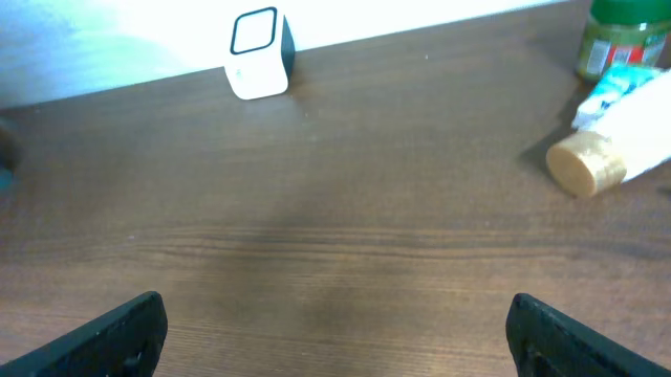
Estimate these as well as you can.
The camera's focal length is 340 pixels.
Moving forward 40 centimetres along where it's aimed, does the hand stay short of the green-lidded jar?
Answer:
No.
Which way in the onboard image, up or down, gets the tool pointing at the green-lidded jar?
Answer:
Up.
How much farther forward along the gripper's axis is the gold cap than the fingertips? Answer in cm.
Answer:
16.0 centimetres.
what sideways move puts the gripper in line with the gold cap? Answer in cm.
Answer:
18.3 centimetres right.
